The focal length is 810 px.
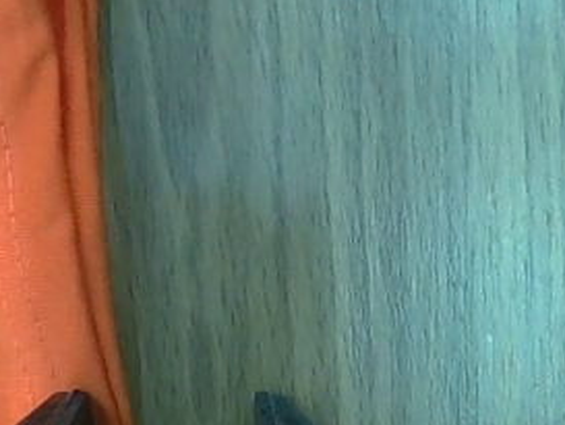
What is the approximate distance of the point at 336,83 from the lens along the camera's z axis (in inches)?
5.61

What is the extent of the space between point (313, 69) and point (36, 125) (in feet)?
0.158

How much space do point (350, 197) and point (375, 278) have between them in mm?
15

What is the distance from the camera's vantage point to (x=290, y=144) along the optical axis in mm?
143

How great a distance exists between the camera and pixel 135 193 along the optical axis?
14.5 centimetres

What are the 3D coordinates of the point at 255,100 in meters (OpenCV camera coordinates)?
(-0.005, -0.019, 0.143)

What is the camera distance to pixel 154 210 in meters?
0.145

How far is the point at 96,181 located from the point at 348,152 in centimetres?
4.4

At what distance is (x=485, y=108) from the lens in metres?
0.142

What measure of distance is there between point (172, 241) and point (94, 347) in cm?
2.4

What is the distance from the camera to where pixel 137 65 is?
0.143 m

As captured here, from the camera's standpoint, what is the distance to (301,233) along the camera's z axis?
0.144 m

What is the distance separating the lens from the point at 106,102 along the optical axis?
144mm

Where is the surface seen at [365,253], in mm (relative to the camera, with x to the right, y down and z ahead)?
(14, 7, 144)

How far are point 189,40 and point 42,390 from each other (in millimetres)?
68

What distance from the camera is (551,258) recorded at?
0.143 metres

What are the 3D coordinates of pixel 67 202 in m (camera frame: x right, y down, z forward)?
(-0.038, -0.002, 0.139)
